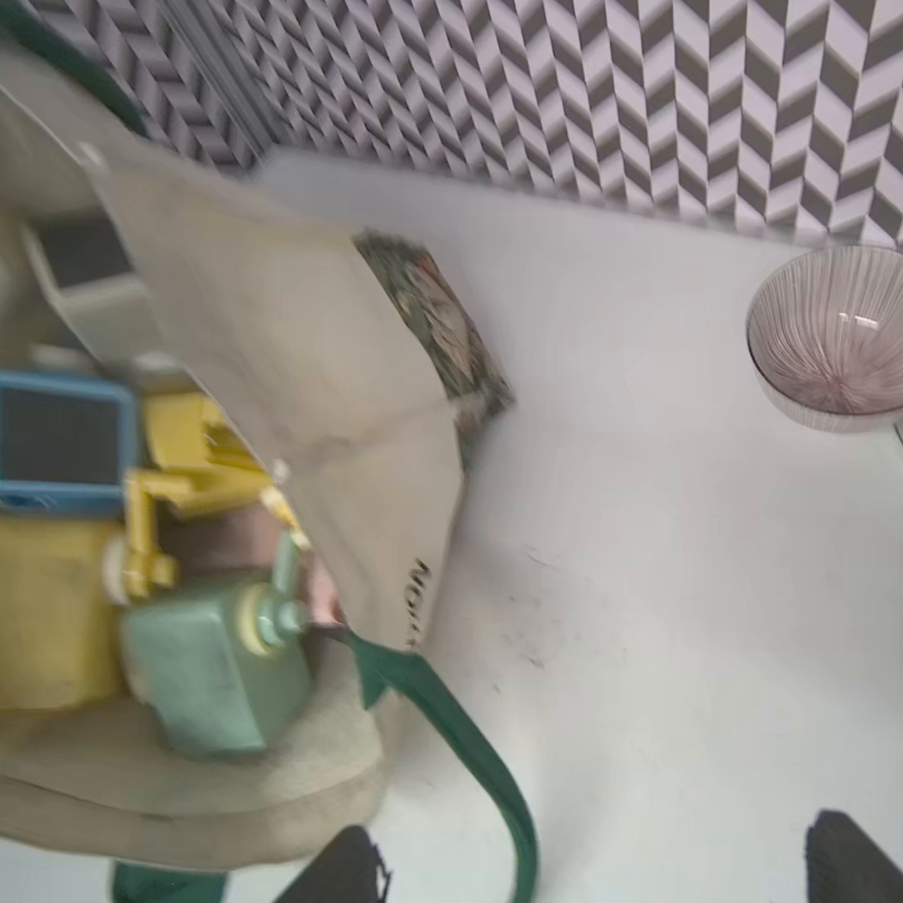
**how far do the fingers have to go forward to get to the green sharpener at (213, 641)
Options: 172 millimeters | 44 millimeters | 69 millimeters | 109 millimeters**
172 millimeters

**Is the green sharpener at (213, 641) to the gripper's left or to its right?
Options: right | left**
left

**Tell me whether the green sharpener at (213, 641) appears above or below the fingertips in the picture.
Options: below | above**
above

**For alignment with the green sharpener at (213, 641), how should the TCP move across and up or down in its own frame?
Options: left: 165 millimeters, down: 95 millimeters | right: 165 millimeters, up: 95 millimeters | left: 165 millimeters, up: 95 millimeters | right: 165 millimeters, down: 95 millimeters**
left: 165 millimeters, down: 95 millimeters

